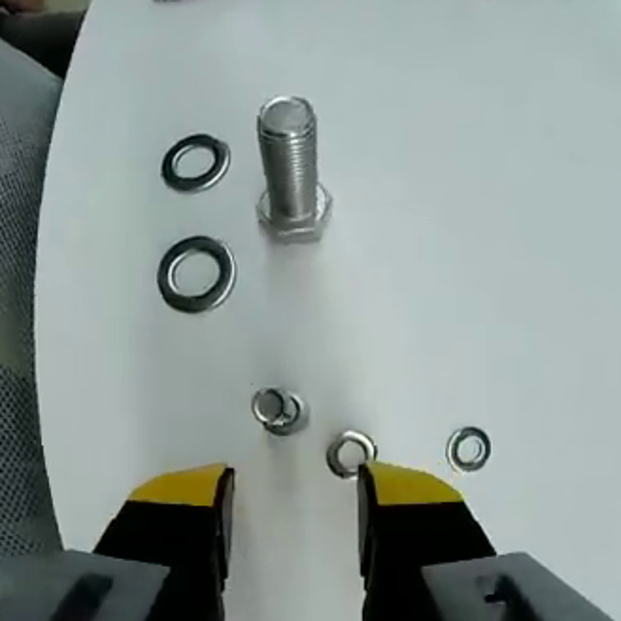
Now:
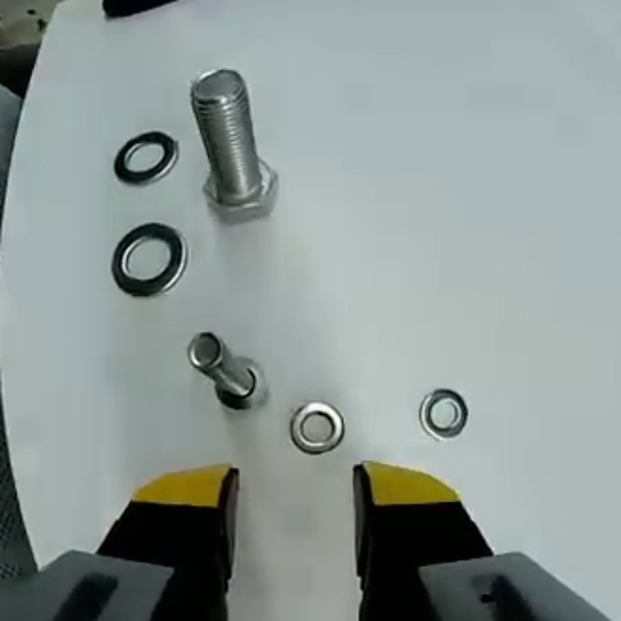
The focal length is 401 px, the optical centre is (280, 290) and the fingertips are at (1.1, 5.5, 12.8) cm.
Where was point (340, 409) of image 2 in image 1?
[374, 438]
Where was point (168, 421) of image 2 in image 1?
[207, 435]
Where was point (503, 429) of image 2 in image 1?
[519, 465]
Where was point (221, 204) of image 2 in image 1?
[274, 225]
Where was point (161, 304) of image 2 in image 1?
[208, 323]
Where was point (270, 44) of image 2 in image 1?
[324, 46]
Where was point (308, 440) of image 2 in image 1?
[343, 465]
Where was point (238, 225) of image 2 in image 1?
[289, 247]
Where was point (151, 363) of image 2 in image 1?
[194, 381]
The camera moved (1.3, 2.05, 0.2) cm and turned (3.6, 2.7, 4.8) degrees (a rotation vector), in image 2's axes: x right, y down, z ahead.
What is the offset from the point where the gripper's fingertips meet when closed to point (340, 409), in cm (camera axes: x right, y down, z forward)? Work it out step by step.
Same point in image 1: (374, 438)
Lens distortion: too large to triangulate
Estimated depth ~ 14.2 cm
Right of the camera ~ 2.2 cm
Down from the camera ~ 4.4 cm
Offset = (right, down, depth) - fingertips = (2.2, 4.4, 14.2) - (1.1, 5.5, 12.8) = (1.1, -1.1, 1.4) cm
If I closed now, would that point be between the fingertips? maybe
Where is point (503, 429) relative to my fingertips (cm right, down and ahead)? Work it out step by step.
Same point in image 1: (519, 465)
Lens distortion: too large to triangulate
Estimated depth ~ 13.3 cm
Right of the camera ~ 8.7 cm
Down from the camera ~ 5.5 cm
Offset = (right, down, depth) - fingertips = (8.7, 5.5, 13.3) - (1.1, 5.5, 12.8) = (7.6, 0.0, 0.5) cm
If I closed now, would that point be between the fingertips? no
